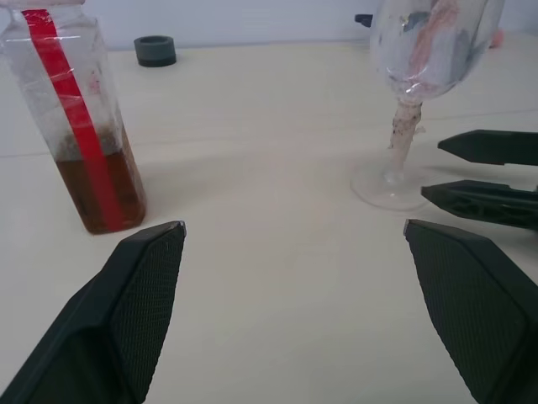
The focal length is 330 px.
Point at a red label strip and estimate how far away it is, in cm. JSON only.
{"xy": [44, 34], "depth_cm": 16.4}
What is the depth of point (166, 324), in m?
0.083
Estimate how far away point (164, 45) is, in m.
0.546
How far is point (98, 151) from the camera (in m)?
0.206
